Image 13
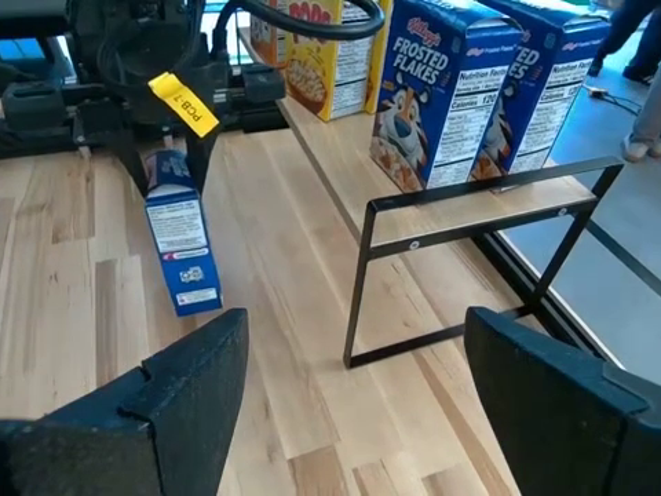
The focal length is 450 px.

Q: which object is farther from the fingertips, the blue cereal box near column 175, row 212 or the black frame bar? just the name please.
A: the black frame bar
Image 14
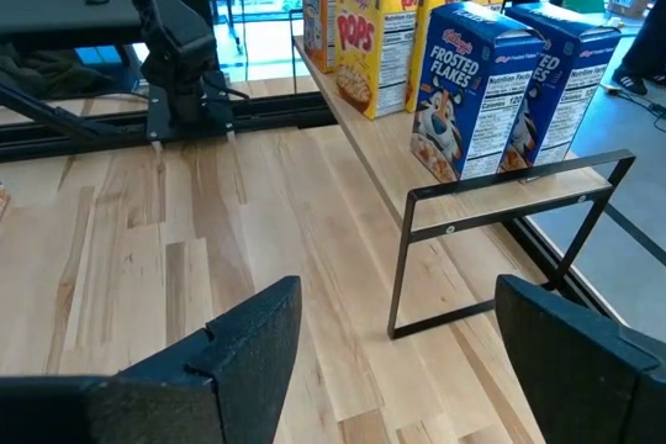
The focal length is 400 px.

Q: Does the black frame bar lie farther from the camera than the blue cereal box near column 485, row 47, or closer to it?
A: farther
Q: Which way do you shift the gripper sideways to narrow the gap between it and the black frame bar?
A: right
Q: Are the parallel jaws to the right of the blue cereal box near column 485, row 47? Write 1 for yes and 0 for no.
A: 0
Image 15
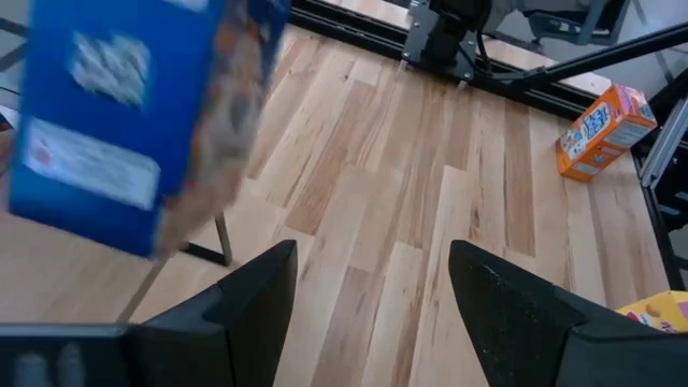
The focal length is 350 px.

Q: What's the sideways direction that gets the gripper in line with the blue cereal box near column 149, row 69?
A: left
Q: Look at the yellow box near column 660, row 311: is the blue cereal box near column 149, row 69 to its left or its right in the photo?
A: left
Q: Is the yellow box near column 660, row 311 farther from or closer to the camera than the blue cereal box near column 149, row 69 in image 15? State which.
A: farther
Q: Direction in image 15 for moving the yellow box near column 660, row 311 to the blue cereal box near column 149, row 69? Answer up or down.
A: up
